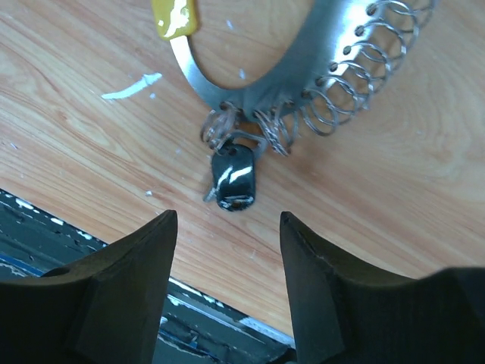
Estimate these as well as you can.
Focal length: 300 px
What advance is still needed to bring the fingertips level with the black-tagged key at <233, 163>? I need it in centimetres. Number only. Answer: 2.4
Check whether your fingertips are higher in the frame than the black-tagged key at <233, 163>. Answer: no
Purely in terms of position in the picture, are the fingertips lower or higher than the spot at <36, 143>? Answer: lower
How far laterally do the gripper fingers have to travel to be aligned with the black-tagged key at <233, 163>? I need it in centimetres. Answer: 0.3 to the right
